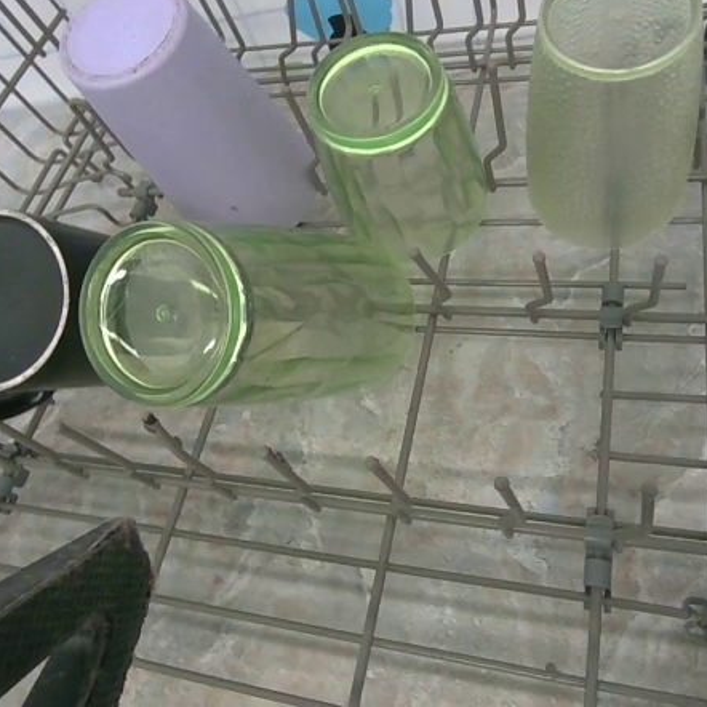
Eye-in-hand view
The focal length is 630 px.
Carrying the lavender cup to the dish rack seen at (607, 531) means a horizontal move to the right in the frame.
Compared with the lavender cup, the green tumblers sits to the right in the photo.
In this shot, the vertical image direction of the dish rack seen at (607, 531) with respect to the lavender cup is down.
